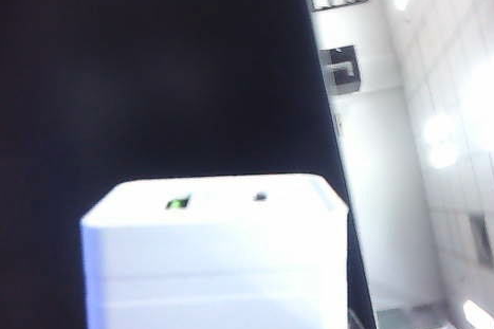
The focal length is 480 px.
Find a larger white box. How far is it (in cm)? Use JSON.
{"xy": [220, 291], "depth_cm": 8.0}
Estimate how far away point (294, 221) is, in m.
0.08
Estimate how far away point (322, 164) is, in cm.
34.5
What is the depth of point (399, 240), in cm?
481.8
